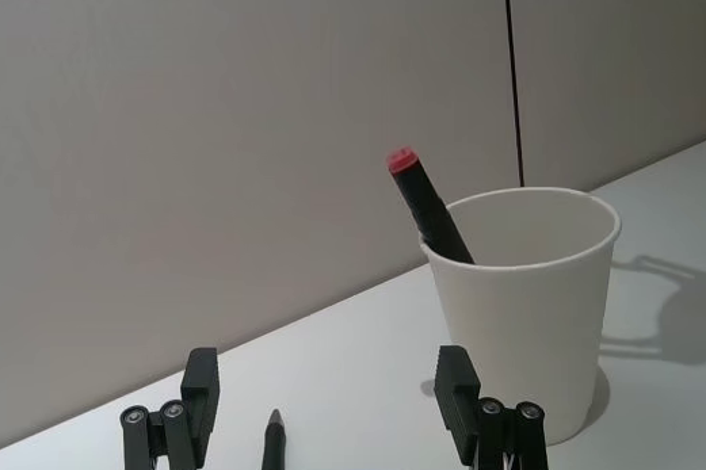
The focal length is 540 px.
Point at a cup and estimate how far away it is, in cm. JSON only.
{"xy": [525, 309], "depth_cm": 22.6}
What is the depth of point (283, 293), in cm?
43.4
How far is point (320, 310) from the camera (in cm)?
45.3
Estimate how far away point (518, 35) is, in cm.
44.0
